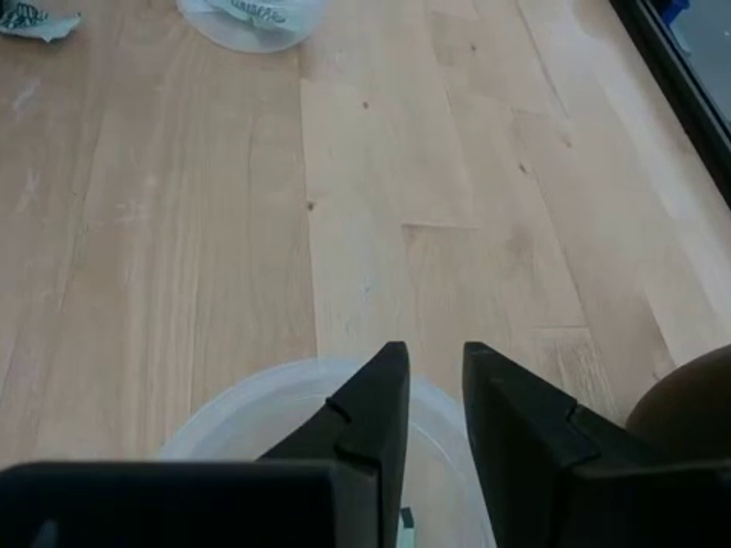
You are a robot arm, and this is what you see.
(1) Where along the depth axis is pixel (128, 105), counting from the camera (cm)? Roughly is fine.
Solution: 24 cm
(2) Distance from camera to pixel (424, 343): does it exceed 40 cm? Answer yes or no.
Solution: No
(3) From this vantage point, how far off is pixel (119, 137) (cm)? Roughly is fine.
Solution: 23 cm
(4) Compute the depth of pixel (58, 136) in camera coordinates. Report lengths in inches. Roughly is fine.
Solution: 9 in
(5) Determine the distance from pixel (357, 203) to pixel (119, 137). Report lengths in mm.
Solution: 113 mm
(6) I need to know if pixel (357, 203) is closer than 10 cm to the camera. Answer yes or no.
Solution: No
